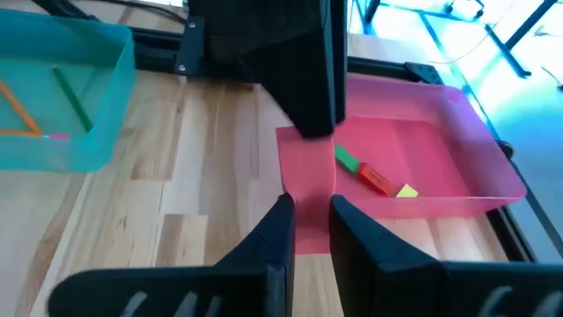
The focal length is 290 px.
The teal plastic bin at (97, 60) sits 383 millimeters from the camera.
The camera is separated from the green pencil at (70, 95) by 352 millimeters.
